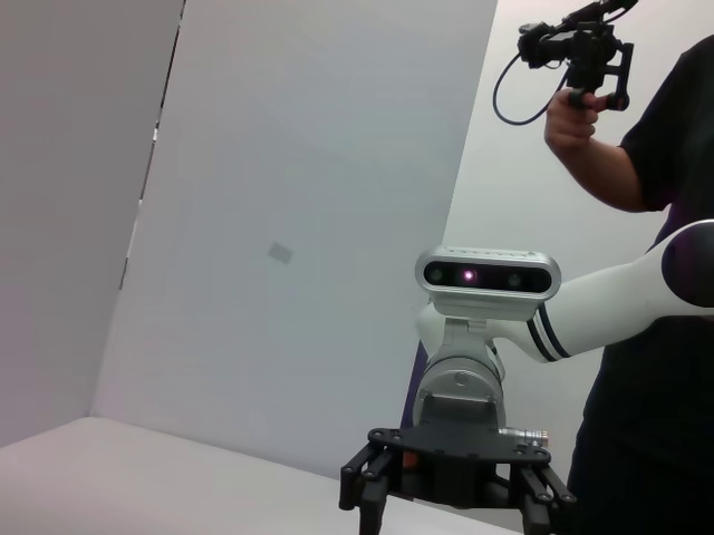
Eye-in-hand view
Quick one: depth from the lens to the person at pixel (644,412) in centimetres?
83.7 cm
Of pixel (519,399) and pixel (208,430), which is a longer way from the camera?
pixel (519,399)
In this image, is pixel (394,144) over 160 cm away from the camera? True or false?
false
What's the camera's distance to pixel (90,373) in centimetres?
89.6 cm
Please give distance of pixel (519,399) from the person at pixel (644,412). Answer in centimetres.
106.6 cm
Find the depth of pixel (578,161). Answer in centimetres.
97.2 cm
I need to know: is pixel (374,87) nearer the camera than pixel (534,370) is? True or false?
true
